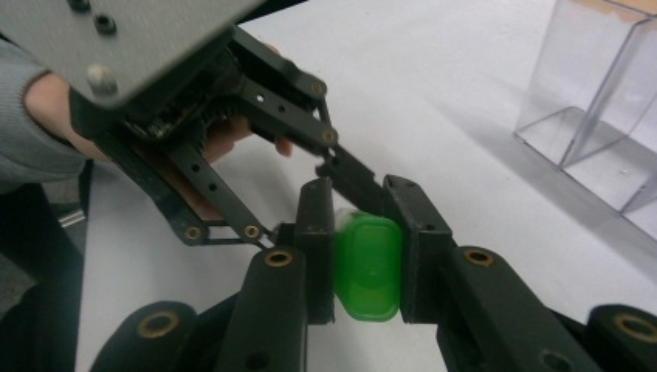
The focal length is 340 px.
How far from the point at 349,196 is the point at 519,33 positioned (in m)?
0.29

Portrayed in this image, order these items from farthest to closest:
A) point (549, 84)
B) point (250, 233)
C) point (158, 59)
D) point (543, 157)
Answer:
point (543, 157) > point (549, 84) > point (250, 233) > point (158, 59)

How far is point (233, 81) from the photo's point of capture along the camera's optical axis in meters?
0.14

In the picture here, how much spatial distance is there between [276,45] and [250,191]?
8.30 inches

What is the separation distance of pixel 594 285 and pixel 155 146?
8.51 inches

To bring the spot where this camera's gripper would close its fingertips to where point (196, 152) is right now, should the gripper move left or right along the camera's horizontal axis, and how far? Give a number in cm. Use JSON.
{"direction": "left", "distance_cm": 6.1}

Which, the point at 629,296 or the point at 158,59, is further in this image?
the point at 629,296

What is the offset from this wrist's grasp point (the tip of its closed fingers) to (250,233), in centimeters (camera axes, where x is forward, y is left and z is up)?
(2.5, 4.0, -1.3)

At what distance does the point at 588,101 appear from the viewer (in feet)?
0.59

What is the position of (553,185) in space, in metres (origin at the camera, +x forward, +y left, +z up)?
(0.210, -0.142, 0.000)

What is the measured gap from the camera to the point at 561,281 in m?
0.17

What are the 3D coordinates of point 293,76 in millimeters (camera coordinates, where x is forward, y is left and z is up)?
(151, 15, 49)

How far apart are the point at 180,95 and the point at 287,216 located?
11.9 cm

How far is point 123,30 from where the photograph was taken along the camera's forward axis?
94 mm

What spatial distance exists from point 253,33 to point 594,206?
386mm

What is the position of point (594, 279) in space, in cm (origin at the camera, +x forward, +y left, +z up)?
(17.1, -13.6, -4.8)

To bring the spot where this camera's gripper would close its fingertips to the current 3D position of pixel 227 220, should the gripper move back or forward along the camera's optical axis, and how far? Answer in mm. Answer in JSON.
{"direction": "forward", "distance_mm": 21}

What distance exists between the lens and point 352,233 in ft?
0.27

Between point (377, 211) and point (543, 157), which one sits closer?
point (377, 211)

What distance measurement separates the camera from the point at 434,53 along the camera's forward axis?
32.6 cm

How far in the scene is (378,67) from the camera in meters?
0.33

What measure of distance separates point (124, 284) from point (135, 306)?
0.02 meters

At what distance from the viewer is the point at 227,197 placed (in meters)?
0.13

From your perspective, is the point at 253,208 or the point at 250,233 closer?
the point at 250,233

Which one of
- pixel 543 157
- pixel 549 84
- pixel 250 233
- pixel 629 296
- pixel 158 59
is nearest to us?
pixel 158 59

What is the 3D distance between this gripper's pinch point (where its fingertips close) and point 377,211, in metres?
0.04

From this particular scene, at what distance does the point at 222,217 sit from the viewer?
5.62 inches
